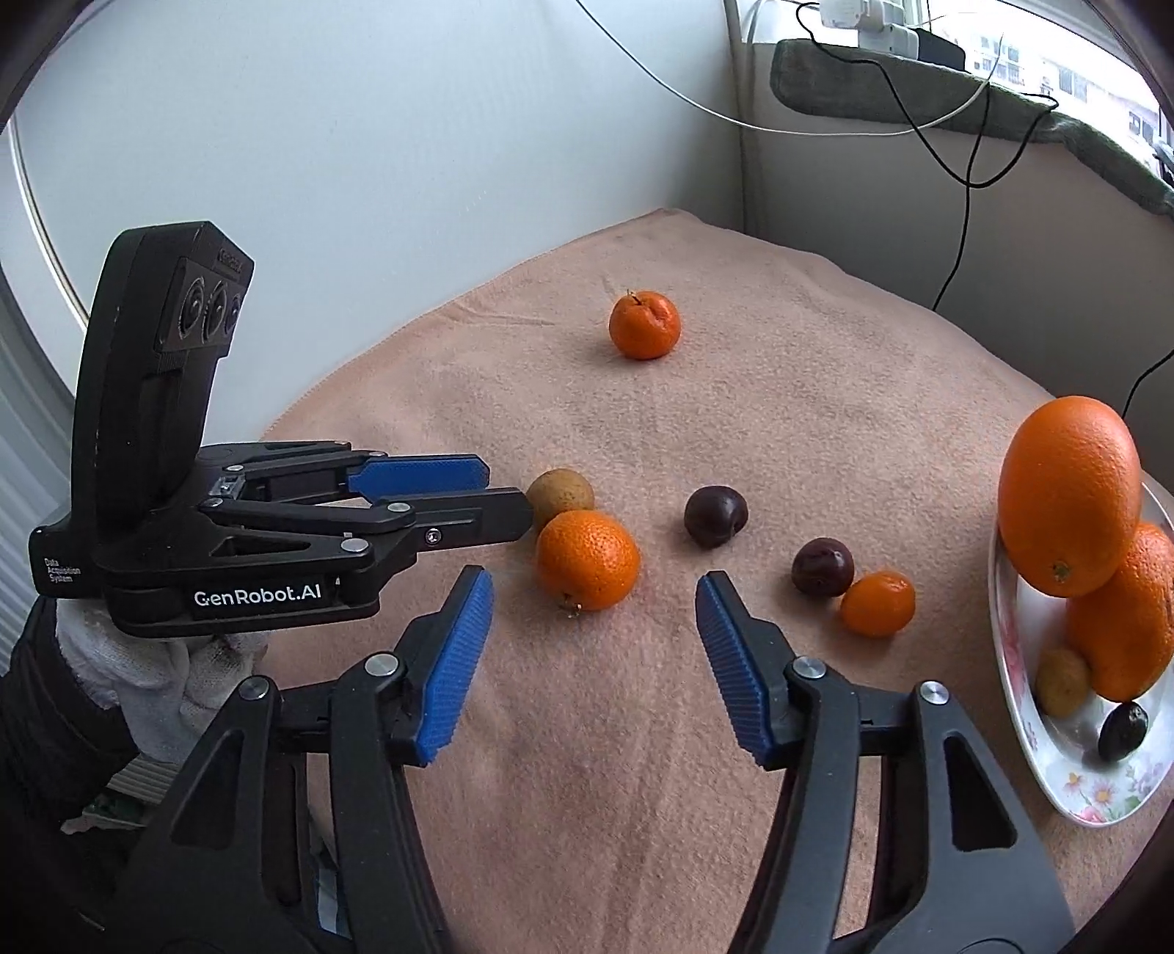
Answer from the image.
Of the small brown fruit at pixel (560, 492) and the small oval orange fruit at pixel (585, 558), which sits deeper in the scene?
The small brown fruit is the farther one.
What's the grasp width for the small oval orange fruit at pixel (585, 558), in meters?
It's about 0.036 m across.
